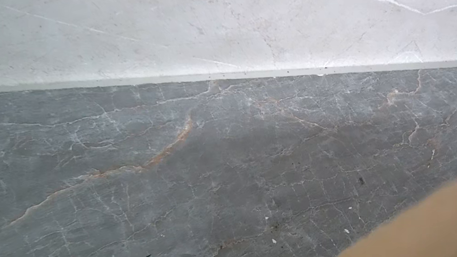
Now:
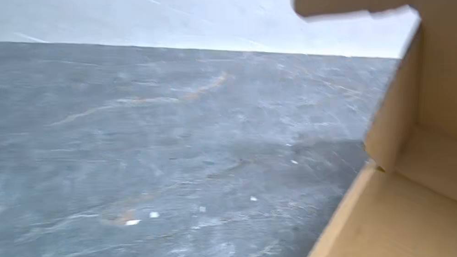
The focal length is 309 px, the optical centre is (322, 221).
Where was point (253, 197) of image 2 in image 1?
out of view
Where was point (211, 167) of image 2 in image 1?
out of view
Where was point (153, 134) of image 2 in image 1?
[123, 223]
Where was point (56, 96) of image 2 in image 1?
[3, 181]
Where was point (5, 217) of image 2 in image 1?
out of view
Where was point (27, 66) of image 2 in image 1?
out of view
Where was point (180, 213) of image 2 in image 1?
out of view
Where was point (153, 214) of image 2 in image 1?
out of view
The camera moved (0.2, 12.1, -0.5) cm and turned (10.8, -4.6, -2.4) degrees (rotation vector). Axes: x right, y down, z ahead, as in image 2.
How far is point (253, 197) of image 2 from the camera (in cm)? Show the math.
In image 1: out of view, so can't triangulate
Depth by eye: about 25.2 cm
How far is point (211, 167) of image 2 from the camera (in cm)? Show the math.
In image 1: out of view, so can't triangulate
Depth by eye: about 26.8 cm
